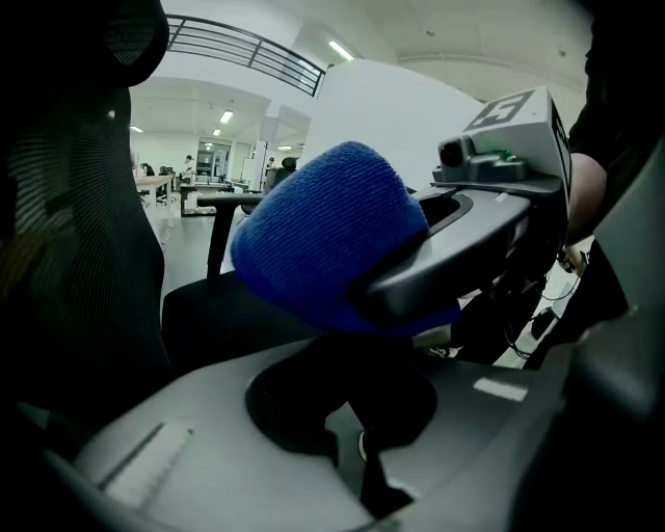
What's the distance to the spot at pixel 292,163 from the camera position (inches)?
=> about 74.9 inches
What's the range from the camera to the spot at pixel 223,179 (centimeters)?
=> about 560.7 centimeters
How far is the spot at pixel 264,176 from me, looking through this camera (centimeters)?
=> about 231.6 centimeters
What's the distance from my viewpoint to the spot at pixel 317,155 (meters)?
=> about 2.711 meters
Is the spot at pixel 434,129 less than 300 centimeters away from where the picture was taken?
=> yep
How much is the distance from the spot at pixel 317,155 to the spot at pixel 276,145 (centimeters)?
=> about 496.2 centimeters
